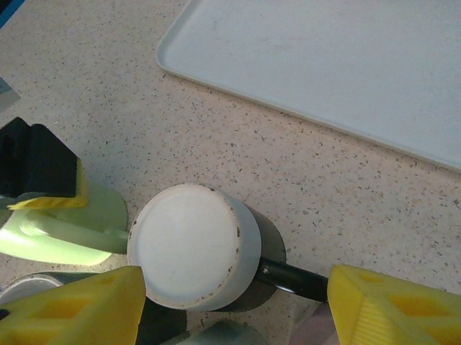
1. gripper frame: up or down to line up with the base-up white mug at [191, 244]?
You'd move down.
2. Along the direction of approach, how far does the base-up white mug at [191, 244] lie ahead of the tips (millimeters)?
49 mm or so.
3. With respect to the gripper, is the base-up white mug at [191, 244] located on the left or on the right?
My answer: left.
